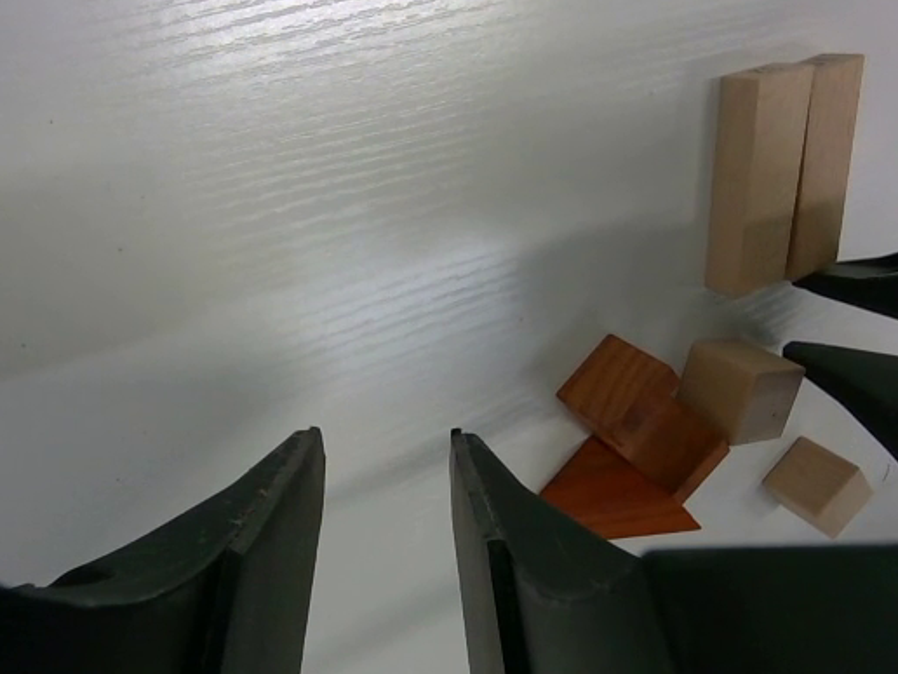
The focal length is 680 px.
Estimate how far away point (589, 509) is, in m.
0.247
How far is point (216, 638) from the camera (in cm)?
7.1
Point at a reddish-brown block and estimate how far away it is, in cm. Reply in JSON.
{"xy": [599, 490], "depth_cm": 24.5}
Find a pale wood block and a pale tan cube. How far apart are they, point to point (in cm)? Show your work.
Pale wood block: at (764, 100), depth ≈ 21.1 cm
Pale tan cube: at (738, 382), depth ≈ 24.7 cm
Gap in the image plane ≈ 9.0 cm
Depth gap = 24.7 - 21.1 = 3.6 cm
Straight-line distance = √(gap in the image plane² + depth gap²) = √(9.0² + 3.6²) = 9.7 cm
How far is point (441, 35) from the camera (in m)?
0.171
